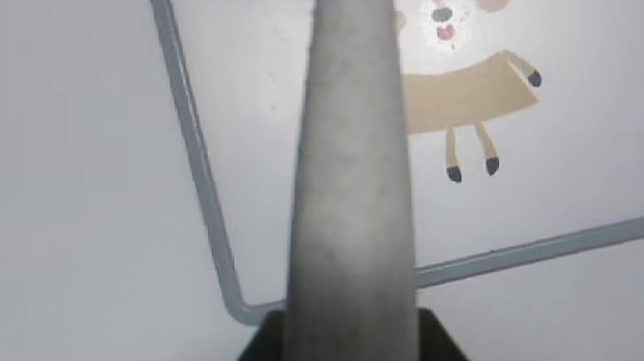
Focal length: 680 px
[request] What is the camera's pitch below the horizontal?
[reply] 86 degrees
